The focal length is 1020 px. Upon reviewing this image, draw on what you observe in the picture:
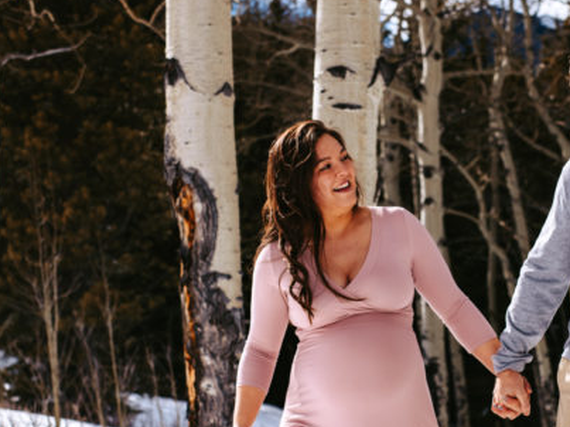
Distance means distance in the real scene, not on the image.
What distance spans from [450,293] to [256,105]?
1375cm

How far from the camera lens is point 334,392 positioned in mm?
3136

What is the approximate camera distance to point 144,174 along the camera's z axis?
1687cm

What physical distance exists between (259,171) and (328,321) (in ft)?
61.2

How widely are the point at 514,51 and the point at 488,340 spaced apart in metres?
16.5

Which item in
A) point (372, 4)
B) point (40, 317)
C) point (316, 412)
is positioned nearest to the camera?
point (316, 412)

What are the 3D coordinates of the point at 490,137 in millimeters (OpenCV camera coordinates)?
(3829, -1407, 18934)

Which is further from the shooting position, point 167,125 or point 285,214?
point 167,125

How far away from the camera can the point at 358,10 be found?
4650mm

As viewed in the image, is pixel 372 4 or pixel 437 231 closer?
pixel 372 4

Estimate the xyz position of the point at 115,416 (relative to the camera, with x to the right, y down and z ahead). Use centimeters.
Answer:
(-240, 288, 1443)

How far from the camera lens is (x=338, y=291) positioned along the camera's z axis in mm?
3197

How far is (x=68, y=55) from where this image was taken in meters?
17.1

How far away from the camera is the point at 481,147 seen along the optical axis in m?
22.1

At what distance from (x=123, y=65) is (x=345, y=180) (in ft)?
46.6

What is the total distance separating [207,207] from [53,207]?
36.2 feet

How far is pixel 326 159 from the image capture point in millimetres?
3260

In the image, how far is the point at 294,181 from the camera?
10.7ft

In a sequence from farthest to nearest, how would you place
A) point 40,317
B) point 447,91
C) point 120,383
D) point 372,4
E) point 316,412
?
point 447,91
point 40,317
point 120,383
point 372,4
point 316,412

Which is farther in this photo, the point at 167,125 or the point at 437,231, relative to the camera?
the point at 437,231

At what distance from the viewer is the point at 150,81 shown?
56.6ft

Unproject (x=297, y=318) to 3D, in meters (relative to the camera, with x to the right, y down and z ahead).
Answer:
(0.04, 0.34, 3.26)

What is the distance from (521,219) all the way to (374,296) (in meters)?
15.0
